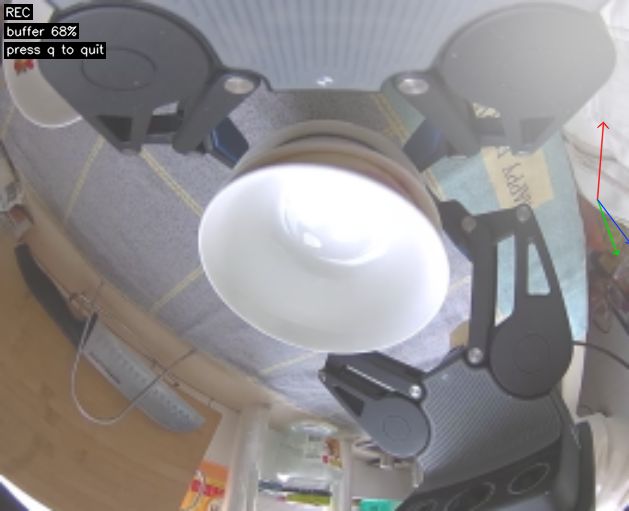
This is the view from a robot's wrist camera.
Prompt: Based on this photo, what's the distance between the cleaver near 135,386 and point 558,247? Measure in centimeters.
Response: 46.1 centimeters.

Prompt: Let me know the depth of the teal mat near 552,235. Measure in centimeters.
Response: 20.5 centimeters.

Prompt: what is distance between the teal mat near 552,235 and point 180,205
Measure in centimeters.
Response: 32.6 centimeters.

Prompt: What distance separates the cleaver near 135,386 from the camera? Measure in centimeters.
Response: 26.3 centimeters.

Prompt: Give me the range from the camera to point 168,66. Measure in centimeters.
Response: 4.4 centimeters.

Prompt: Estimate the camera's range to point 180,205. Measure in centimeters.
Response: 21.8 centimeters.

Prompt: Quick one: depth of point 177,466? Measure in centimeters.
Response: 26.3 centimeters.

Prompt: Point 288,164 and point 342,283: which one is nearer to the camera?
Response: Point 288,164.

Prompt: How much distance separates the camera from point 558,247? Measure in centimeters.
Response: 21.0 centimeters.

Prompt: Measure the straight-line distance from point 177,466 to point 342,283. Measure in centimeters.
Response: 32.6 centimeters.

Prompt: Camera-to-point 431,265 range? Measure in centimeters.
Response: 11.0 centimeters.

